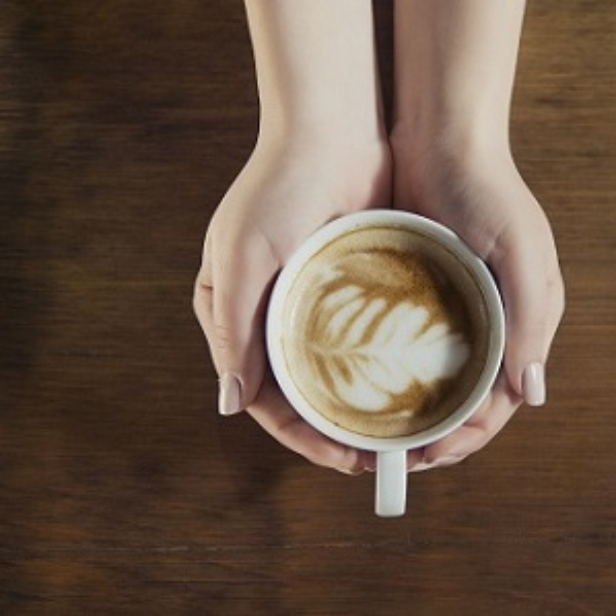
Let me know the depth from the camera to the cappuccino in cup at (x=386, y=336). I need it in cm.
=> 60.8
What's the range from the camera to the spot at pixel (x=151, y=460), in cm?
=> 69.1
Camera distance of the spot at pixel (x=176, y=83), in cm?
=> 70.0
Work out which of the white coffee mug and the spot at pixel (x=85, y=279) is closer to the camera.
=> white coffee mug
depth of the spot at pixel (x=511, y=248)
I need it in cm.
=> 63.3
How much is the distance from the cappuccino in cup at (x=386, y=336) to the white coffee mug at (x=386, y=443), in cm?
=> 4.1
